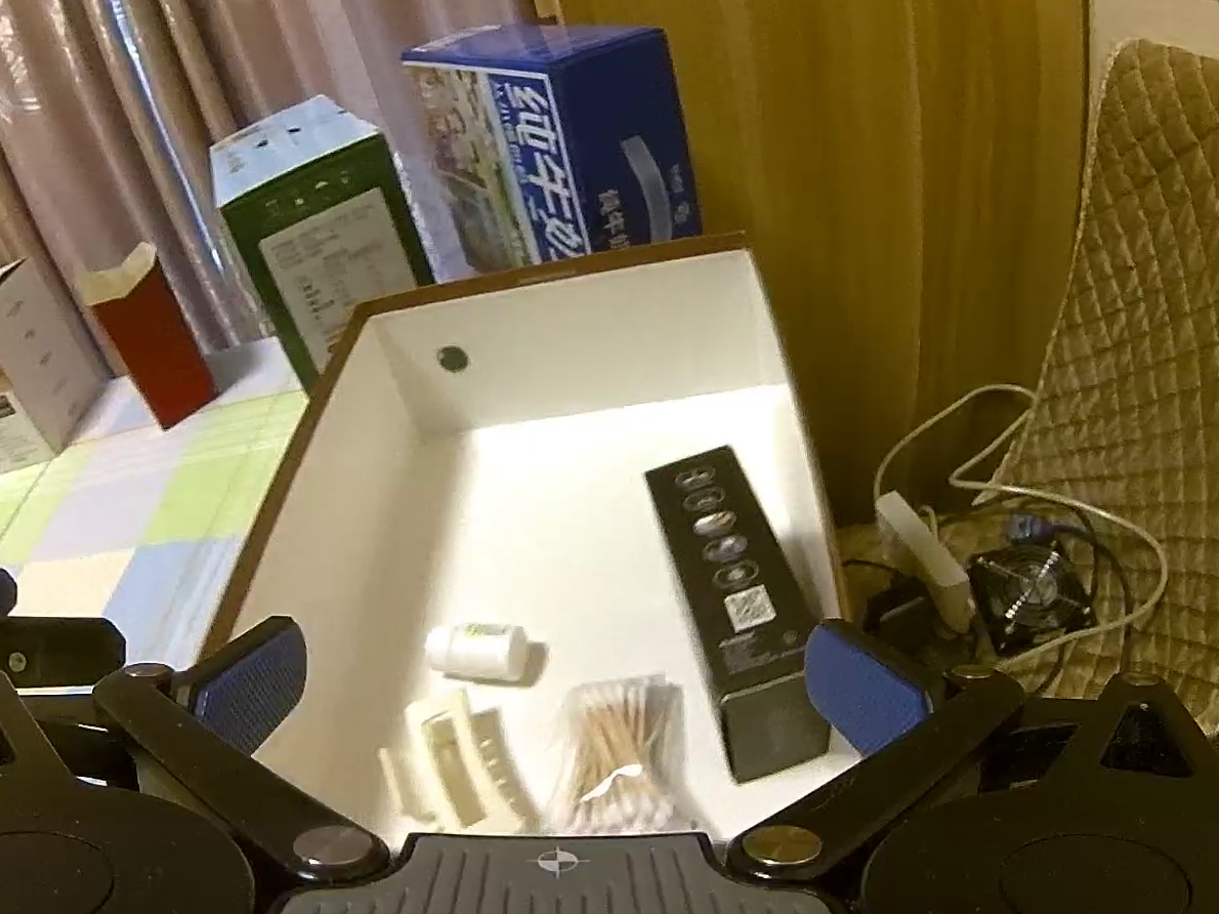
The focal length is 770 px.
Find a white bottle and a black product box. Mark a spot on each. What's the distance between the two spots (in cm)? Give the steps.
White bottle: pixel (469, 650), depth ≈ 36.2 cm
Black product box: pixel (749, 608), depth ≈ 27.5 cm
Offset across the image ≈ 12.0 cm
Depth offset = 36.2 - 27.5 = 8.7 cm
Straight-line distance = √(offset across the image² + depth offset²) = √(12.0² + 8.7²) = 14.8 cm
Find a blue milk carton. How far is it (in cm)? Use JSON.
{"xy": [555, 131], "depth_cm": 44.2}
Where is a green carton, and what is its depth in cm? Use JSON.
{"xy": [310, 196], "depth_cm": 47.9}
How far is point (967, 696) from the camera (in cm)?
7.9
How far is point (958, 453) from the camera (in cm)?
80.3
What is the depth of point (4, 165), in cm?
129.3
